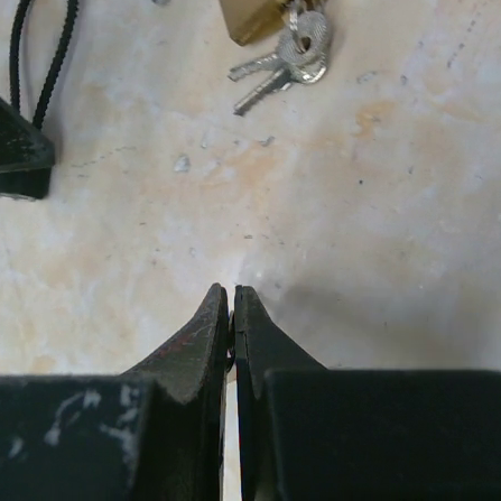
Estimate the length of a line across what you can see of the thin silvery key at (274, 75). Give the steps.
Real size ≈ 4.8 cm
Endpoints: (240, 114), (325, 17)
Size in the image = √((325 − 240)² + (114 − 17)²) = 129 px
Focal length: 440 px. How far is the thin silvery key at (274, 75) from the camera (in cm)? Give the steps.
Distance = focal length × real size / size in the image = 440 × 4.8 / 129 = 16.4 cm
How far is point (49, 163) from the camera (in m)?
0.23
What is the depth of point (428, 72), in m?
0.14
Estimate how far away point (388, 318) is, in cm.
14.1
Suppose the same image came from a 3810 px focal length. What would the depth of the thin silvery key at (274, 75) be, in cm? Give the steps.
Distance = focal length × real size / size in the image = 3810 × 4.8 / 129 = 141.8 cm
